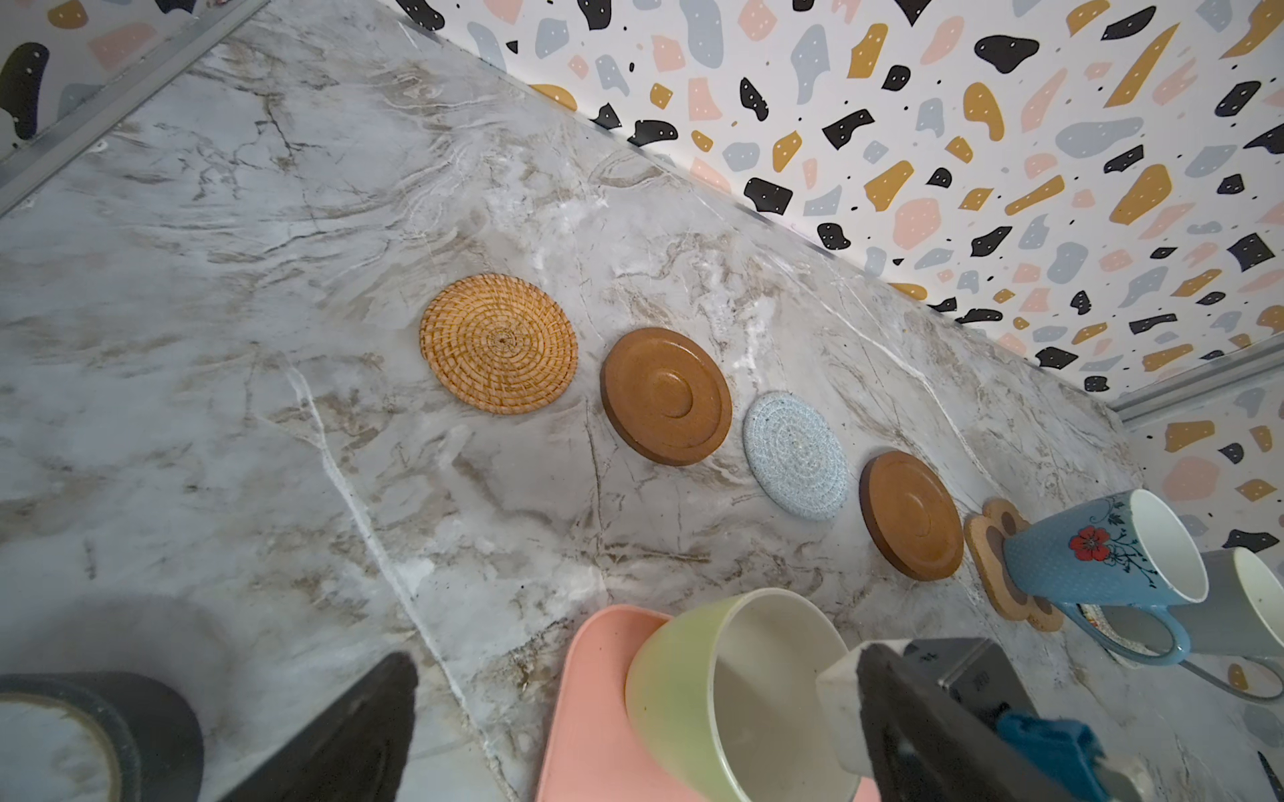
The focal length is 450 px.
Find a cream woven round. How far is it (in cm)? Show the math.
Position in the image: (497, 335)
Edges: (445, 289), (555, 399)
Apparent span = sqrt((555 - 445)^2 + (399 - 289)^2) = 156 px
Actual span: about 10.6 cm
Depth = focal length * actual span / apparent span = 450 * 10.6 / 156 = 30.6 cm
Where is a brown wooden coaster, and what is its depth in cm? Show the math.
Position in the image: (666, 396)
Edges: (614, 345), (717, 448)
Apparent span = sqrt((717 - 614)^2 + (448 - 345)^2) = 146 px
Actual span: about 10.8 cm
Depth = focal length * actual span / apparent span = 450 * 10.8 / 146 = 33.3 cm
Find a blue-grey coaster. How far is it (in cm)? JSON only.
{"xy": [791, 444], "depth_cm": 38.4}
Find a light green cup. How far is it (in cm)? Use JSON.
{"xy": [733, 722], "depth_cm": 25.0}
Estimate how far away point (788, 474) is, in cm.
36.8
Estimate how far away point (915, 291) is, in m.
0.607
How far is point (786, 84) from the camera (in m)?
0.442
